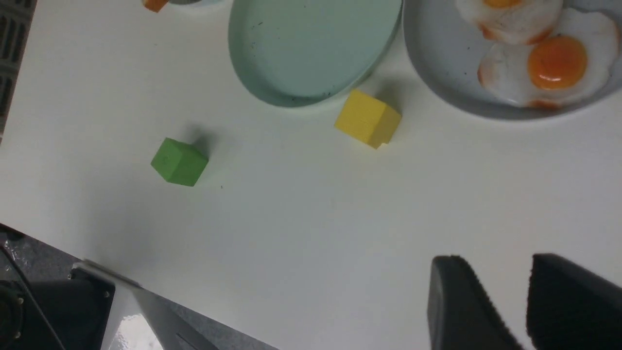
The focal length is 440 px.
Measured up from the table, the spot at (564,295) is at 8.8 inches.
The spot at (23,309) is 3.6 inches above the table.
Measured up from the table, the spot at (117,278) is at 0.0 inches.
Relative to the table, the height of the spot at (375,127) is 1.3 inches.
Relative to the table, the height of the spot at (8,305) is 4.3 inches.
